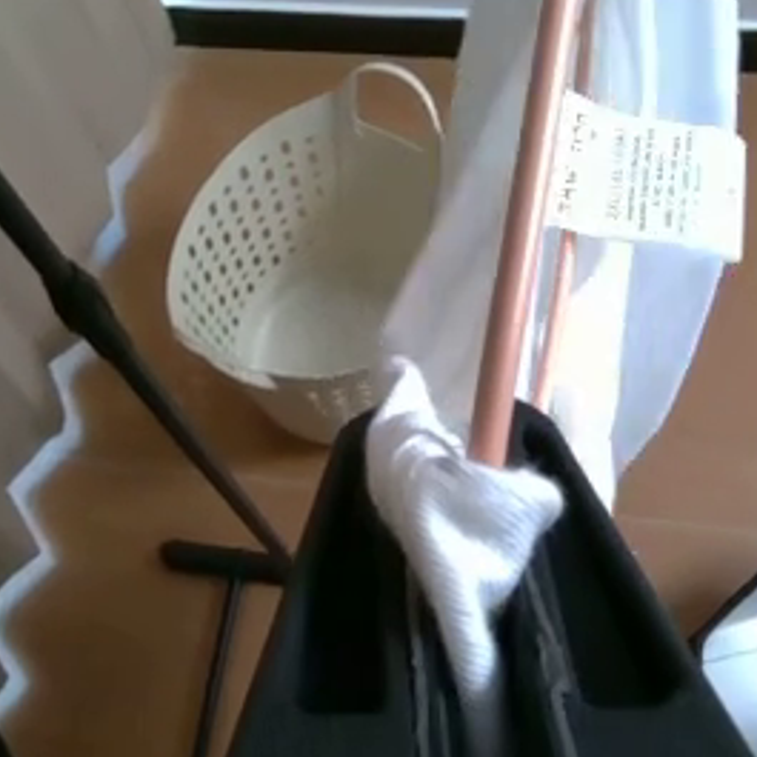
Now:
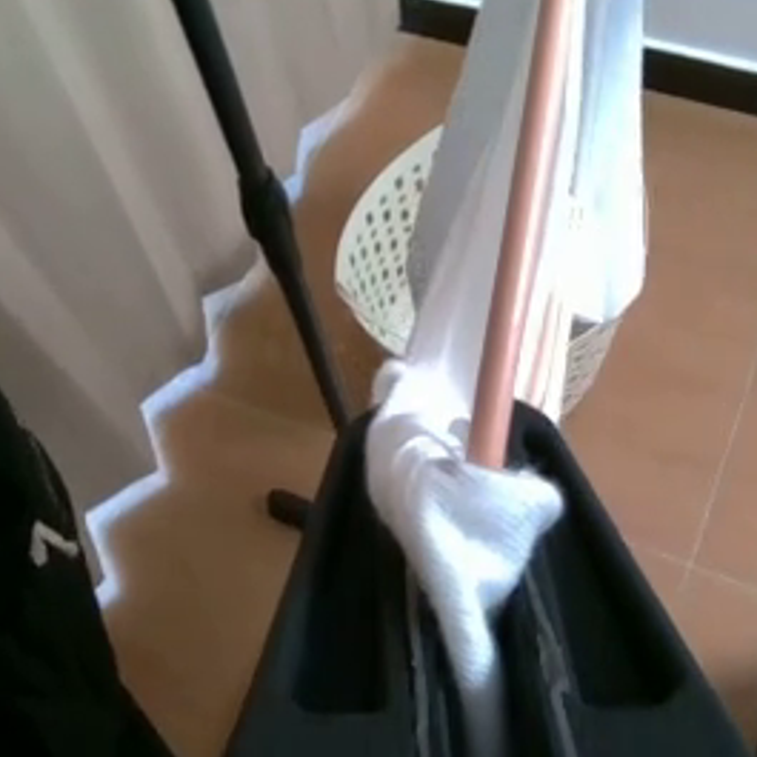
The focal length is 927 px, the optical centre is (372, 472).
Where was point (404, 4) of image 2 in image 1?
[174, 18]
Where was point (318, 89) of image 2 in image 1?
[113, 128]
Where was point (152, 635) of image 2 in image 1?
[71, 723]
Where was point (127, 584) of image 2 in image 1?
[32, 674]
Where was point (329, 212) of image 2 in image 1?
[154, 250]
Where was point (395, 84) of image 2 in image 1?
[186, 101]
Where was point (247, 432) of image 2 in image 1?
[123, 489]
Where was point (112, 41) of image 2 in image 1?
out of view
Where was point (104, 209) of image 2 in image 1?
out of view
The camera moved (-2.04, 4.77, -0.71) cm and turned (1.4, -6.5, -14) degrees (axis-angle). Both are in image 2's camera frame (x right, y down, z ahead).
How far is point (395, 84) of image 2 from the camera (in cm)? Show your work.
Same point in image 1: (186, 101)
Lens distortion: small
Without the rotation = (186, 101) rotated by (-1.4, 6.5, 14) degrees = (384, 110)
Shift in y = 110 − 84 = 26 px
Pixels from centre = 110 − 472 = -362 px
Depth = (focal length × move down − pixels from centre × move ahead) / shift = (927 × 4.77 − (-362) × (-0.71)) / 26 = (4421.79 − 257.02) / 26 = 4164.77 / 26 = 160.2 cm
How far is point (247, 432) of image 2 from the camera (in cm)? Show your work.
Same point in image 1: (123, 489)
Lens distortion: small
Without the rotation = (123, 489) rotated by (-1.4, 6.5, 14) degrees = (232, 464)
Shift in y = 464 − 432 = 32 px
Pixels from centre = 464 − 472 = -8 px
Depth = (focal length × move down − pixels from centre × move ahead) / shift = (927 × 4.77 − (-8) × (-0.71)) / 32 = (4421.79 − 5.68) / 32 = 4416.11 / 32 = 138.0 cm
